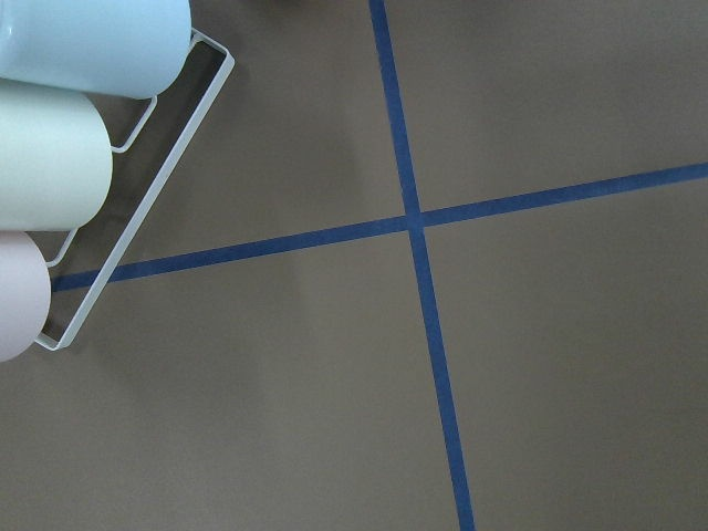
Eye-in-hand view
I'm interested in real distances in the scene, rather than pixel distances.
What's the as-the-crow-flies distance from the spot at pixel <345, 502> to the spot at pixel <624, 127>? 11.9 inches
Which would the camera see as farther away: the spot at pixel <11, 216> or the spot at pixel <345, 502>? The spot at pixel <345, 502>
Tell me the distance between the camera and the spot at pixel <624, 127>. 13.0 inches
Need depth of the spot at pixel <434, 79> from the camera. 13.1 inches
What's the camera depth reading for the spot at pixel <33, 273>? 9.6 inches
